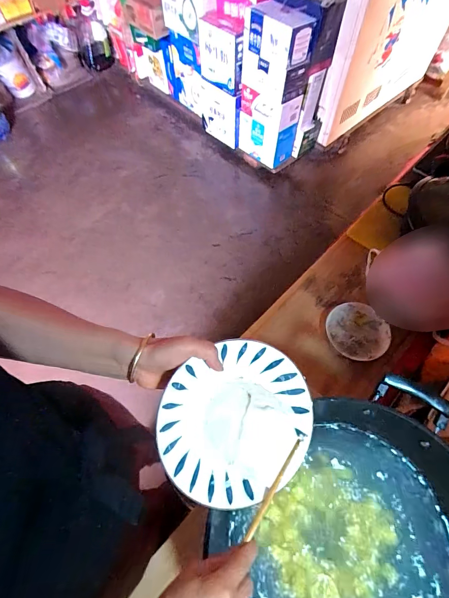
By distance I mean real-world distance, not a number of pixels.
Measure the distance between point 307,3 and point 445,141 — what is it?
969 millimetres

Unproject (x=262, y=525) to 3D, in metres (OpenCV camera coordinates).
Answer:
(0.056, 0.331, 0.460)

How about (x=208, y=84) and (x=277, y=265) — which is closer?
(x=277, y=265)

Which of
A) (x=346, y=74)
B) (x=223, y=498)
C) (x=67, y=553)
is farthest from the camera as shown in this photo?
(x=346, y=74)

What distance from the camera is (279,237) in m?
1.823

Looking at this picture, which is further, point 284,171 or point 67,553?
point 284,171

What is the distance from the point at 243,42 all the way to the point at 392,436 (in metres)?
1.843

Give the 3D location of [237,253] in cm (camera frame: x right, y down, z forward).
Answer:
(7.7, -26.4, 180.7)

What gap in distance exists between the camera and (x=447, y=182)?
42.74 inches

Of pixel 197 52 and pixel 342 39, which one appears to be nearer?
pixel 342 39

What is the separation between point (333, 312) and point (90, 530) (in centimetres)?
81.2

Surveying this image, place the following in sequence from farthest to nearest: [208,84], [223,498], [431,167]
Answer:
[208,84] > [431,167] > [223,498]

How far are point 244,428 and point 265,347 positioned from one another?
0.335 feet

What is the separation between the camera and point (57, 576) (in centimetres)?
29.9

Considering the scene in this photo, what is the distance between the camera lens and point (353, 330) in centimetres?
96.1

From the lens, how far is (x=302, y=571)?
0.438 metres

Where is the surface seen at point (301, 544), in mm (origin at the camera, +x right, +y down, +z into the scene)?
(111, 354, 453)

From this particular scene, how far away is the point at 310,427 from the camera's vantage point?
0.407 m

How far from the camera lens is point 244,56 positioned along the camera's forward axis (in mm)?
1625

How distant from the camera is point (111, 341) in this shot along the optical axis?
1.201 ft

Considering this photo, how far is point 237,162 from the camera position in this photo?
2.202 m

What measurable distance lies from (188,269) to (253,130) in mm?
965

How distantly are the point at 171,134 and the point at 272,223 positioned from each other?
4.175ft
